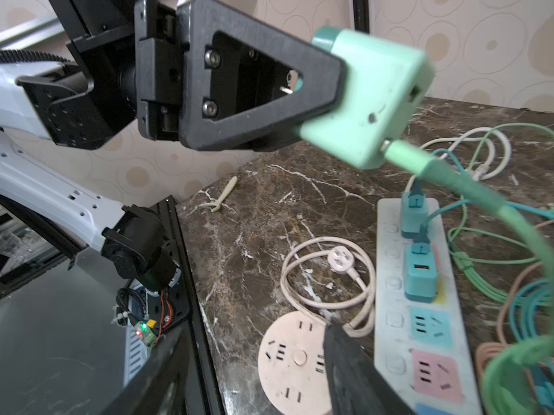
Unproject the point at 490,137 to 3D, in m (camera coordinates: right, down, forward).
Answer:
(0.393, -0.122, 0.469)

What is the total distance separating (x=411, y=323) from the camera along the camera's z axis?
0.26 m

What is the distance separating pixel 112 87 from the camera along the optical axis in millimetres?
178

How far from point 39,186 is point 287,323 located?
0.36 meters

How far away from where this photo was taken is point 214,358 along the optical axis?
315 millimetres

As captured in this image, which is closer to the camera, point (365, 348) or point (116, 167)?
point (365, 348)

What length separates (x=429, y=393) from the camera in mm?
218

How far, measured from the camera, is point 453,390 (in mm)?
216

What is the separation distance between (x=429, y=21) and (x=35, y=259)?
1.28 m

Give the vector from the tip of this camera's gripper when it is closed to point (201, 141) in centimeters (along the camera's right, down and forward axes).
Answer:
(-3.0, -8.2, 2.4)

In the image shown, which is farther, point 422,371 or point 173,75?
point 422,371

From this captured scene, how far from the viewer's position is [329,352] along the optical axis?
0.09 meters

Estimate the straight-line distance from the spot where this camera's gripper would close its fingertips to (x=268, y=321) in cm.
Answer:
25.8

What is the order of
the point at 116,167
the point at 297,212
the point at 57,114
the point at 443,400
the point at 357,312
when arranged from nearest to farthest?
the point at 57,114, the point at 443,400, the point at 357,312, the point at 297,212, the point at 116,167

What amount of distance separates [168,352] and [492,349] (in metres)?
0.31

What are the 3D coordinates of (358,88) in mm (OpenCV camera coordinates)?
(29, -41, 88)

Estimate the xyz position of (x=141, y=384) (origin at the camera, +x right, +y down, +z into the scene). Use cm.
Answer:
(-3.7, 4.5, 6.1)

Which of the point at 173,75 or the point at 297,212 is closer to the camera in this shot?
the point at 173,75

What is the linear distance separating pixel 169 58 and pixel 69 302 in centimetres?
59.7

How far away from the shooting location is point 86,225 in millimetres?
302

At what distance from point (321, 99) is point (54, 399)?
53.1 centimetres

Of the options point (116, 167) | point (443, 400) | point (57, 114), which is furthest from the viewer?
point (116, 167)

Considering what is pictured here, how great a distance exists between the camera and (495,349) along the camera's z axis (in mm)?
248

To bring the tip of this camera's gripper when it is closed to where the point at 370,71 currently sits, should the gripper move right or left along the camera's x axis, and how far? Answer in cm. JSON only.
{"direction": "right", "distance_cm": 4.2}

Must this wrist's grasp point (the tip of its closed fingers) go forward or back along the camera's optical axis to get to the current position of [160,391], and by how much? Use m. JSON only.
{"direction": "back", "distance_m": 0.030}

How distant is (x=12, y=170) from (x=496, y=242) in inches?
24.51

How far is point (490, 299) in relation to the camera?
28.5cm
